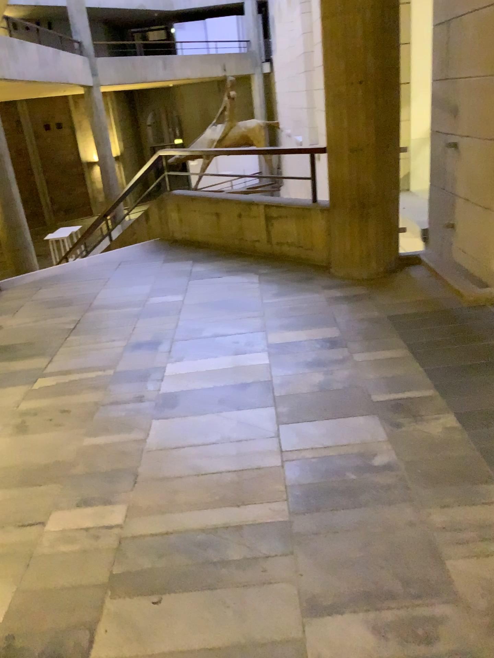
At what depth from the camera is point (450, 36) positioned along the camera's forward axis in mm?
3850

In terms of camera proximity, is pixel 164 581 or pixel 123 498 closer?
pixel 164 581

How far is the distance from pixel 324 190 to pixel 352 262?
0.67m

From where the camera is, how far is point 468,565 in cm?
165

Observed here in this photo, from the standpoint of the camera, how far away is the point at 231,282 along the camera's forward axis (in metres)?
4.43

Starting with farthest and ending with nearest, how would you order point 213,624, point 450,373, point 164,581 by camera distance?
point 450,373
point 164,581
point 213,624

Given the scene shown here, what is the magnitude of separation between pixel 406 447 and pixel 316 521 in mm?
545

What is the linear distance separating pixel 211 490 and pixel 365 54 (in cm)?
299

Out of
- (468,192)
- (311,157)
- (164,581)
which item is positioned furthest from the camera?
(311,157)

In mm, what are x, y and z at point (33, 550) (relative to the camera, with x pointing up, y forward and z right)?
(-798, 1912, -742)

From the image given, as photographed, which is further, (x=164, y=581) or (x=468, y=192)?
(x=468, y=192)

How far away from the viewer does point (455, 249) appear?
13.5 feet

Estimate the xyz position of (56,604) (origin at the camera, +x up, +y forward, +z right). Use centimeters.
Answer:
(-87, 169, -58)

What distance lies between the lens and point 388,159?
12.7 ft

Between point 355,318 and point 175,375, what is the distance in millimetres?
1219

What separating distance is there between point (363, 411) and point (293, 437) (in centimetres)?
36

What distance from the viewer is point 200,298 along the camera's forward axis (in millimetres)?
4164

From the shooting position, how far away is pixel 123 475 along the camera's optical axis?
7.36ft

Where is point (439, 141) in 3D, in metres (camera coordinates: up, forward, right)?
(1.37, 4.14, 1.47)

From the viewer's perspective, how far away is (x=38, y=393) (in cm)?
302

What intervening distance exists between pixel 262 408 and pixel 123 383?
2.80ft

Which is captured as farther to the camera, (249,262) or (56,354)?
(249,262)

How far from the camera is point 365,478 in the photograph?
6.77 ft
